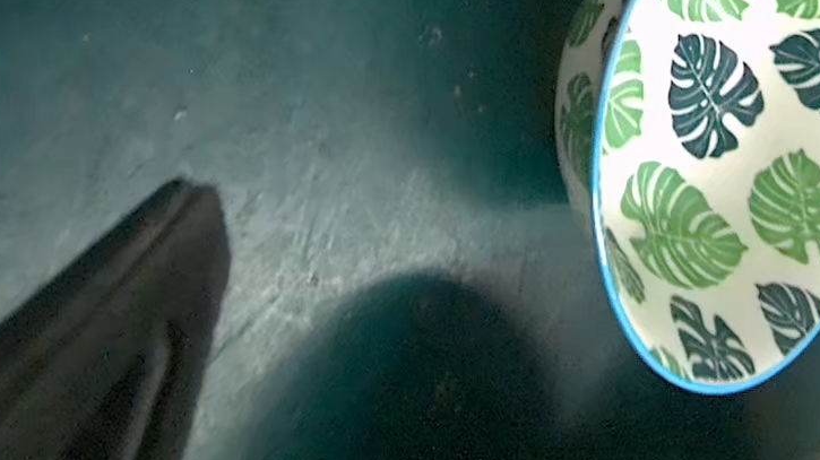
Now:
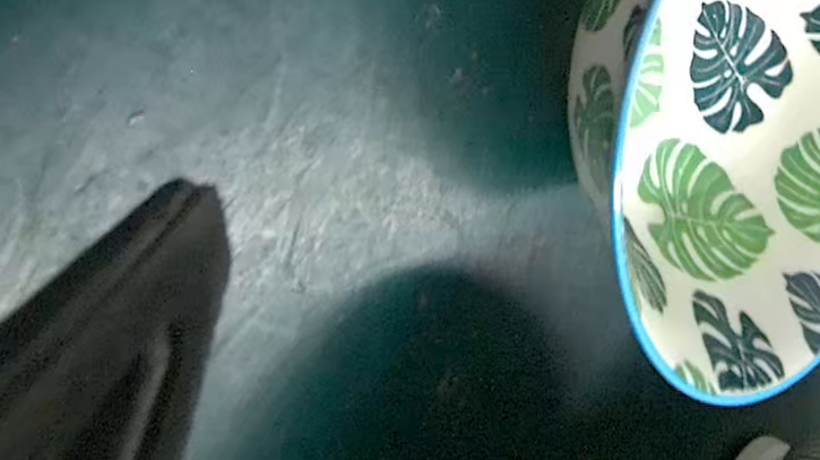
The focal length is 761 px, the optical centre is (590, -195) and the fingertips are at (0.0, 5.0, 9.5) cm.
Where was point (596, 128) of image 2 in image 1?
[578, 128]
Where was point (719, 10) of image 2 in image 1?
[694, 43]
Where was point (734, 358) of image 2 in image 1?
[708, 353]
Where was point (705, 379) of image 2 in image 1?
[680, 366]
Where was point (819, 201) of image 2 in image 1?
[789, 219]
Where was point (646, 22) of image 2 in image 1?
[619, 29]
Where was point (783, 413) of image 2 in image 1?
[764, 453]
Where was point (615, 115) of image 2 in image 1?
[594, 114]
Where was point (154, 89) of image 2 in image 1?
[195, 89]
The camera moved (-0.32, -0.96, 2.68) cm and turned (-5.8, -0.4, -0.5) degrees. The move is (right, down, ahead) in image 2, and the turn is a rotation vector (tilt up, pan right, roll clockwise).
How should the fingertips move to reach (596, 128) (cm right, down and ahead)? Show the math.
In image 1: (578, 128)
Lens distortion: small
With the camera's turn undone = (578, 128) rotated by (5.8, 0.4, 0.5) degrees = (581, 40)
Parallax in y = 40 - 128 = -88 px
Pixels from centre = 40 - (-195) = 235 px
Depth = (focal length * move down - pixels from centre * move ahead) / parallax = (761 * (-0.96) - 235 * 2.68) / (-88) = (-730.56 - 629.8) / (-88) = -1360.36 / (-88) = 15.5 cm
Right of the camera ≈ 0.1 cm
Down from the camera ≈ 6.2 cm
From the fingertips = (right, down, depth) - fingertips = (0.1, 6.2, 15.5) - (0.0, 5.0, 9.5) = (0.1, 1.2, 6.0) cm
Is that point where the fingertips would close? no
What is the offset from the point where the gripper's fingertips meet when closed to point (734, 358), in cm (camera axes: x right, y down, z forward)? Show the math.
In image 1: (708, 353)
Lens distortion: small
With the camera's turn undone = (708, 353) rotated by (5.8, 0.4, 0.5) degrees = (702, 245)
Parallax in y = 245 - 358 = -113 px
Pixels from centre = 245 - (-195) = 440 px
Depth = (focal length * move down - pixels from centre * move ahead) / parallax = (761 * (-0.96) - 440 * 2.68) / (-113) = (-730.56 - 1179.2) / (-113) = -1909.76 / (-113) = 16.9 cm
Right of the camera ≈ 3.2 cm
Down from the camera ≈ 11.6 cm
From the fingertips = (right, down, depth) - fingertips = (3.2, 11.6, 16.9) - (0.0, 5.0, 9.5) = (3.2, 6.6, 7.4) cm
Is that point where the fingertips would close? no
